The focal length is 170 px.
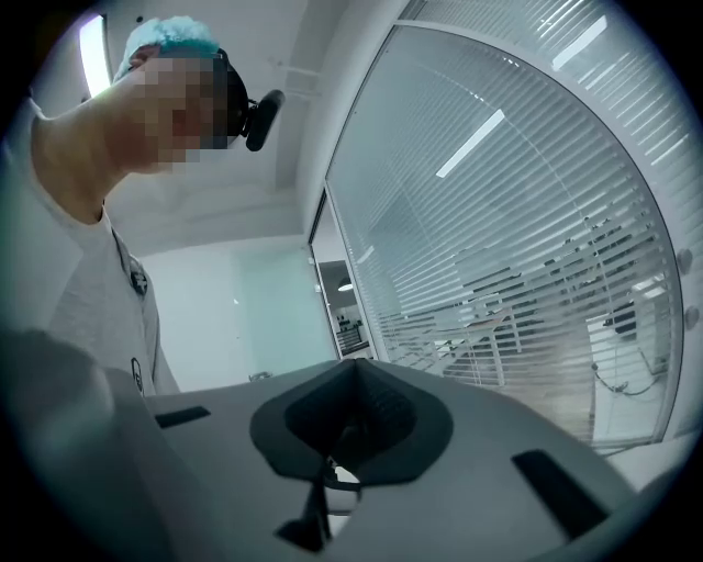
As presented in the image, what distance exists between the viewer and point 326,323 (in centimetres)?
166.3

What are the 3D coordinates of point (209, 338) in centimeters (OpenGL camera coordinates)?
(-141.0, -60.3, -127.6)

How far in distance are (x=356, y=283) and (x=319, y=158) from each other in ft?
3.34

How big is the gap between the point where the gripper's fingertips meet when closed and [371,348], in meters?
0.85

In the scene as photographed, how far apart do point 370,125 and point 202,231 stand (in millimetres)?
2212

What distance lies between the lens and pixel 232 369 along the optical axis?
49.73 inches

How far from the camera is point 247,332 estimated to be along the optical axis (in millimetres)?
1412

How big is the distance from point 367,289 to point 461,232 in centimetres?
55.4

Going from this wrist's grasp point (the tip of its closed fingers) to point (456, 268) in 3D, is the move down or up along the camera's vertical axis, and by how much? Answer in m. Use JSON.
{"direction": "up", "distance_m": 0.079}

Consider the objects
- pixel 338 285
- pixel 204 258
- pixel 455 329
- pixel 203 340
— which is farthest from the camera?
pixel 338 285

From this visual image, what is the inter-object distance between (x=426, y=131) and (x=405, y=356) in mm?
846

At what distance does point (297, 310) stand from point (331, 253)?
0.76 meters

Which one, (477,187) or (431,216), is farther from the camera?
(431,216)

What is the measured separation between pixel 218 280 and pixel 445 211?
6.509ft

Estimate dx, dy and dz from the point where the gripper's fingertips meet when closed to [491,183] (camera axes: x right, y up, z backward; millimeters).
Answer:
(331, 272, -180)

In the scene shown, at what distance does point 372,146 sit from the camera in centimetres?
61.5

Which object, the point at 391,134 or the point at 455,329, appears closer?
the point at 455,329

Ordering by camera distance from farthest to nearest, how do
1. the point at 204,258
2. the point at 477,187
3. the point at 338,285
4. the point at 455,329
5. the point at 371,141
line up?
1. the point at 338,285
2. the point at 204,258
3. the point at 371,141
4. the point at 455,329
5. the point at 477,187

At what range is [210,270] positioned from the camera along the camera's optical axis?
146.1cm

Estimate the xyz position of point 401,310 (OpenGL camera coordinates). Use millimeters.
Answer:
(200, -133, -654)

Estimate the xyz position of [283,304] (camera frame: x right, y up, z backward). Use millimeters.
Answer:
(-695, -274, -1596)

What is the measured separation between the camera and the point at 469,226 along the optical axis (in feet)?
1.19

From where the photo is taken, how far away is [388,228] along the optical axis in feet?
2.11

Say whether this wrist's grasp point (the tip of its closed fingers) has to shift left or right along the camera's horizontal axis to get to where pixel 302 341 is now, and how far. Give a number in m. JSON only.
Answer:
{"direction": "left", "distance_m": 0.486}

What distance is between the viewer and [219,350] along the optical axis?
127.4 centimetres

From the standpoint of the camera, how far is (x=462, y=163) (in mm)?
332

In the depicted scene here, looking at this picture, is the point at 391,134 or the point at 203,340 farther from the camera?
the point at 203,340
